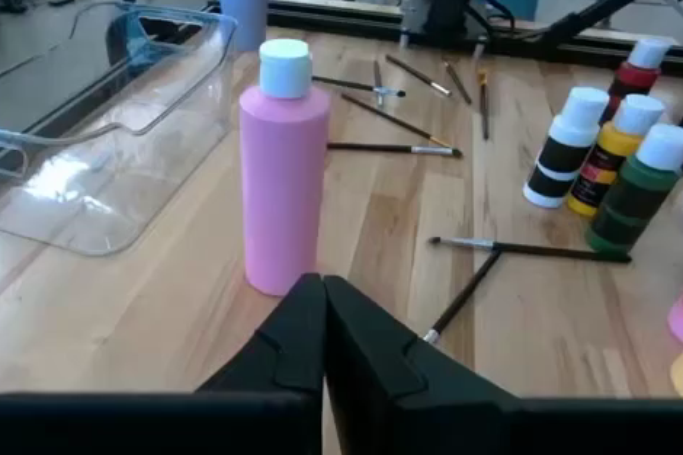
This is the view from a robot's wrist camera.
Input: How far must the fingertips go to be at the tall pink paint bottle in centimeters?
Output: 16.2 cm.
